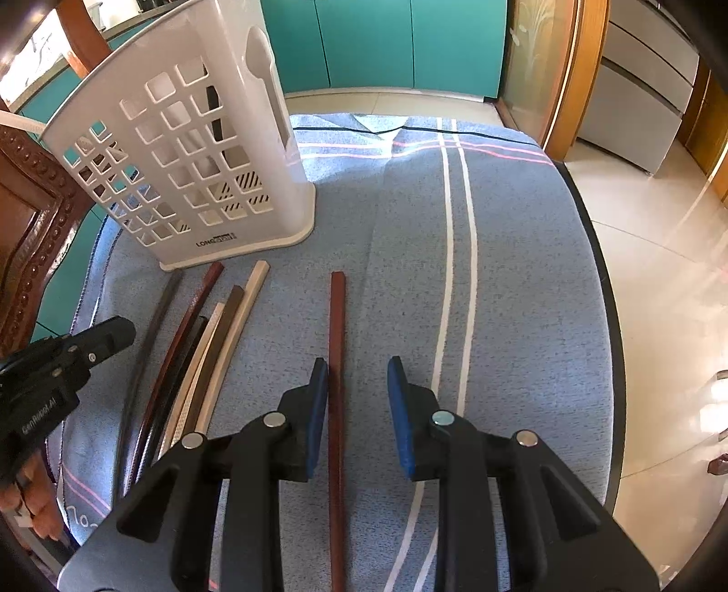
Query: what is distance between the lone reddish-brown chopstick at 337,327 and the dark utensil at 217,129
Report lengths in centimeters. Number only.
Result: 11.7
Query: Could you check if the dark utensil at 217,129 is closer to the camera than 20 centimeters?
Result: yes
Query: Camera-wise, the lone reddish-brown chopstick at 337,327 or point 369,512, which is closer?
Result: point 369,512
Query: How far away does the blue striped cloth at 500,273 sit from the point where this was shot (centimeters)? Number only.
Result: 13.8
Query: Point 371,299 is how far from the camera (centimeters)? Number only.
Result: 14.6
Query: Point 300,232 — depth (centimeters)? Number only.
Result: 17.3
